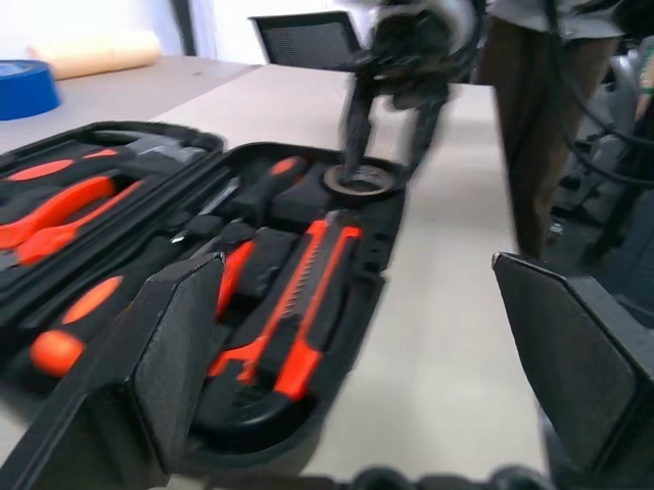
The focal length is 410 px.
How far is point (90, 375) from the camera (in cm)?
5.8
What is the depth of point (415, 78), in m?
0.25
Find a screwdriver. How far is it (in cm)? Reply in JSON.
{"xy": [57, 347], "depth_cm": 16.3}
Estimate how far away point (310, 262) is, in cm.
21.6
